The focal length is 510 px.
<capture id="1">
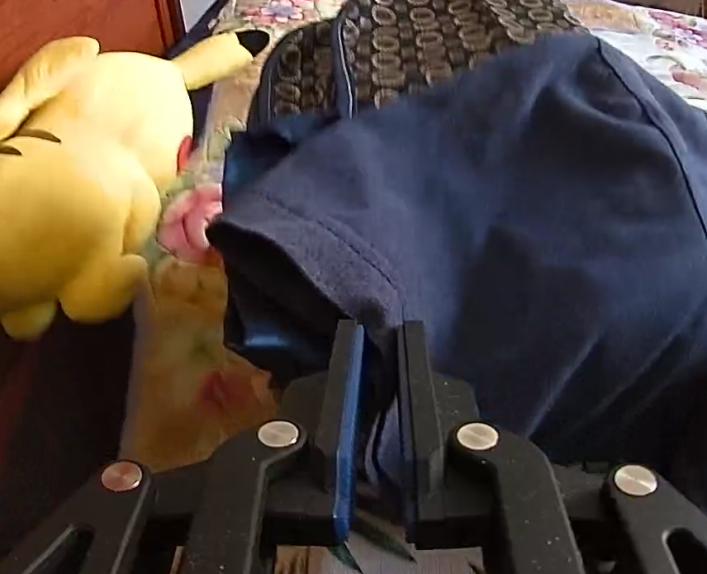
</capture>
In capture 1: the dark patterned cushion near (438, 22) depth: 24.6 cm
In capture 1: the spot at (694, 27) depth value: 107.4 cm
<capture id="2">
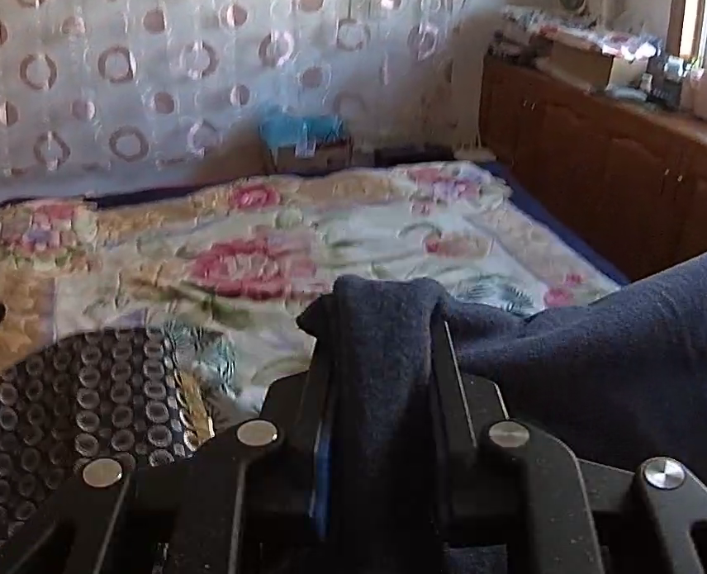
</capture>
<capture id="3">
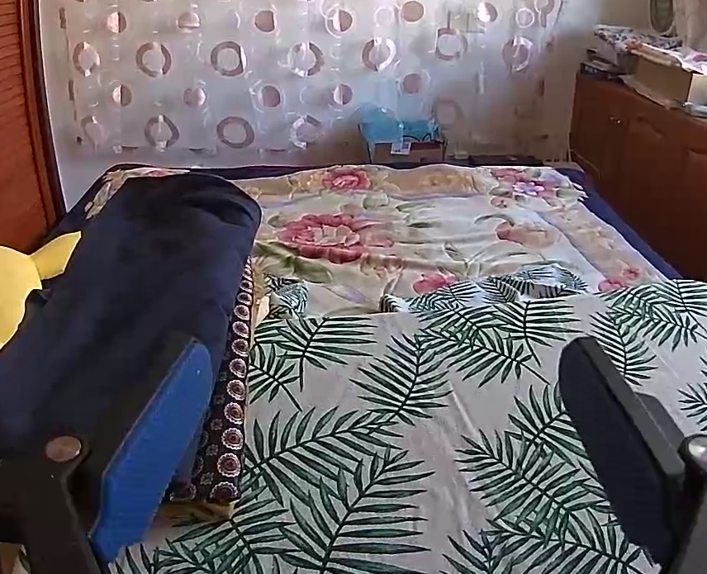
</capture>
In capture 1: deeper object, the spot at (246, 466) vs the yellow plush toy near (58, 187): the yellow plush toy near (58, 187)
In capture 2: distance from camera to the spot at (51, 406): 26.5 cm
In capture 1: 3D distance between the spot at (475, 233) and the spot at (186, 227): 44.0 cm
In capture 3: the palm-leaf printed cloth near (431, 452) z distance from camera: 34.4 cm
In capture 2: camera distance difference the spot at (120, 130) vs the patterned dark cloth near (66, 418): 143.5 cm
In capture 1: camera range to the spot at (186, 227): 53.7 cm
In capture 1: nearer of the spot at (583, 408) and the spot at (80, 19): the spot at (583, 408)
